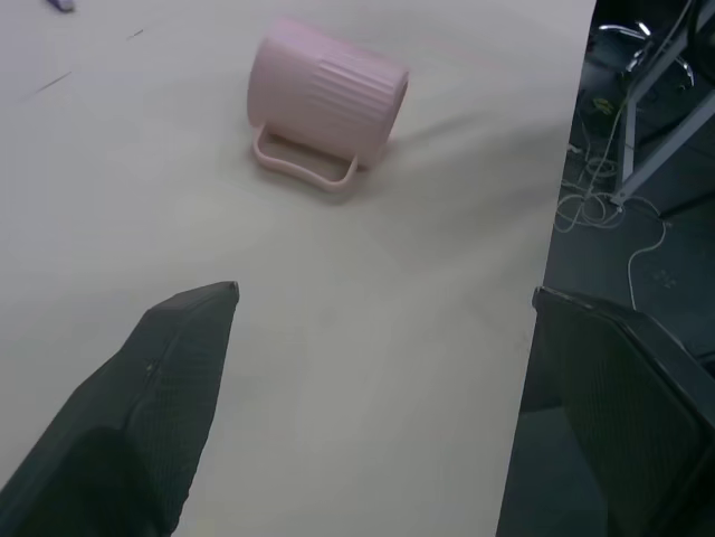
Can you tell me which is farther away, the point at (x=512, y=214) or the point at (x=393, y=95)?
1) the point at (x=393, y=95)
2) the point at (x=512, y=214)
2) the point at (x=512, y=214)
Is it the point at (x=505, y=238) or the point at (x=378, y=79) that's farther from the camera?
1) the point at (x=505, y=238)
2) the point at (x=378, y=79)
1) the point at (x=505, y=238)
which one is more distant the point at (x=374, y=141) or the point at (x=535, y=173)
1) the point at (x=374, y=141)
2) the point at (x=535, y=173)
2) the point at (x=535, y=173)
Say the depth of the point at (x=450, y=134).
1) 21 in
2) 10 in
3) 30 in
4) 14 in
4) 14 in
